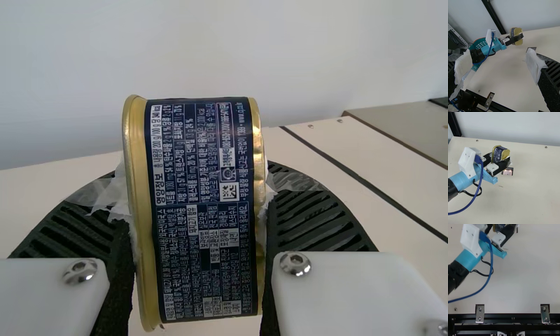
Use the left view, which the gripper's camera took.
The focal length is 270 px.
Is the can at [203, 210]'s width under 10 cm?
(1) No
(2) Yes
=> 2
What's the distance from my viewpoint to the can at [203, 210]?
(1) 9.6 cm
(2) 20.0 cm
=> 1
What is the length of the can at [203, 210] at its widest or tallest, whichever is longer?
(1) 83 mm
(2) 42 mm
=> 1
